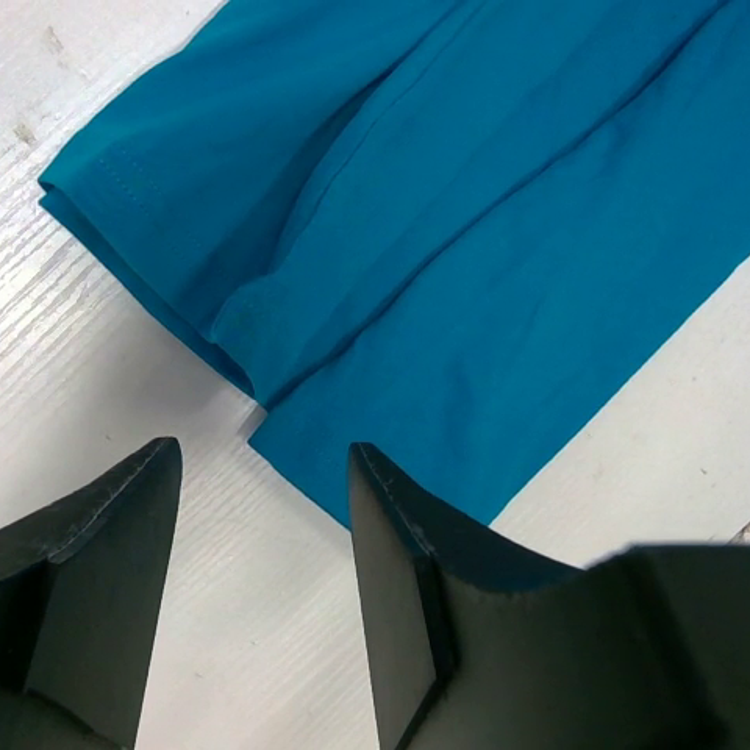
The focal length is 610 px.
Looking down the gripper's axis, the fingertips are behind the cloth at pixel [425, 219] by 104mm.
From the hand's current position, the cloth at pixel [425, 219] is to the right.
